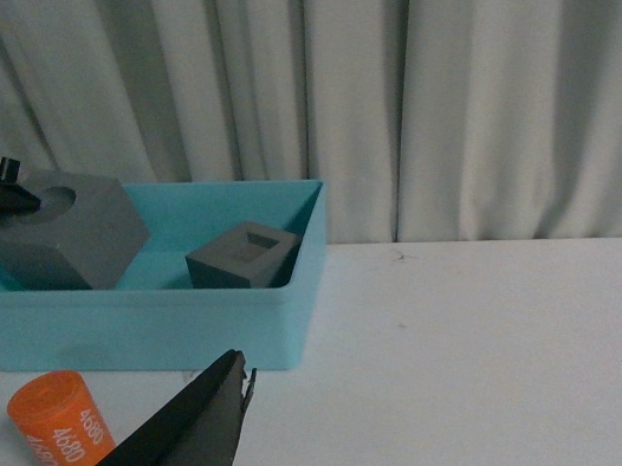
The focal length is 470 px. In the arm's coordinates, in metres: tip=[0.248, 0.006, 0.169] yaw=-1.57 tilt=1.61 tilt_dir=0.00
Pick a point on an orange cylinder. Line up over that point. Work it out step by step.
Orange cylinder: pixel (52, 411)
Spot straight below the gripper: below the image
Gap right in the image ≈ -0.234 m
Gap up in the image ≈ 0.148 m
Image right, in the arm's axes = (cos(yaw), sin(yaw)) = (cos(-1.57), sin(-1.57)) = (0.001, -1.000)
Image up, in the arm's axes = (-sin(yaw), cos(yaw)) = (1.000, 0.001)
Move = gap right × image right + gap up × image up = -0.234 × (0.001, -1.000) + 0.148 × (1.000, 0.001) = (0.148, 0.234) m
Target = tip + move = (0.248, 0.006) + (0.148, 0.234) = (0.396, 0.240) m
Distance to move = √(0.148² + 0.234²) = 0.277 m
Lined up to begin with (within 0.02 m)? 0.277 ≥ 0.02, so no
